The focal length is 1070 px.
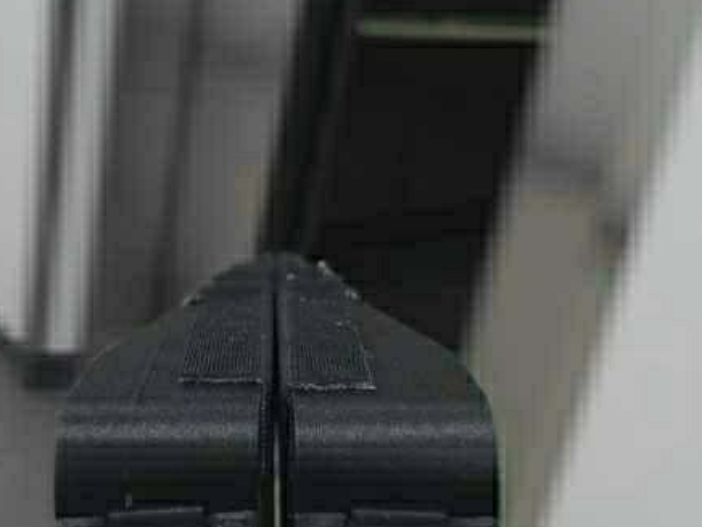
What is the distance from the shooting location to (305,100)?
1518mm

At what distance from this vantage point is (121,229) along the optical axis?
5.971 feet

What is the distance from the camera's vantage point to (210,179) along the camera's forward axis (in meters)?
1.744

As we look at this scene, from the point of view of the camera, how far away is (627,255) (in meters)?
0.906

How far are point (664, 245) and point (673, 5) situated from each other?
7.53 inches

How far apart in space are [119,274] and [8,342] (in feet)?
0.912

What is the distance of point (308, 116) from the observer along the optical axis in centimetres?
151.7

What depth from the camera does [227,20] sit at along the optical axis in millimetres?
1636

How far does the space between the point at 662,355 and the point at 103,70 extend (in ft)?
3.522

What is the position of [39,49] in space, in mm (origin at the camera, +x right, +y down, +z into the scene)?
(-511, -352, 1728)

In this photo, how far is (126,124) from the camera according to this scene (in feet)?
5.671

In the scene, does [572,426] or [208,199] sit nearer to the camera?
[572,426]

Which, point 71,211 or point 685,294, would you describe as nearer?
point 685,294

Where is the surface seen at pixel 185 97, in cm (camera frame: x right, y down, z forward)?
(-26.9, -27.1, 173.4)

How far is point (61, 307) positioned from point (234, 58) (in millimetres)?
561

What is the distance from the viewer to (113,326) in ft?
6.264

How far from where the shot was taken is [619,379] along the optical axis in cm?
94.3

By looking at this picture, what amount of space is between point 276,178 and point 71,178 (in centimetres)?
41.5

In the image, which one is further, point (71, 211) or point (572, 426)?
point (71, 211)

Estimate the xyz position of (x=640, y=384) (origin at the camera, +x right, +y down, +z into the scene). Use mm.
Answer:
(245, 103, 928)

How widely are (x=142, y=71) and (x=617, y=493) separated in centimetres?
105.6
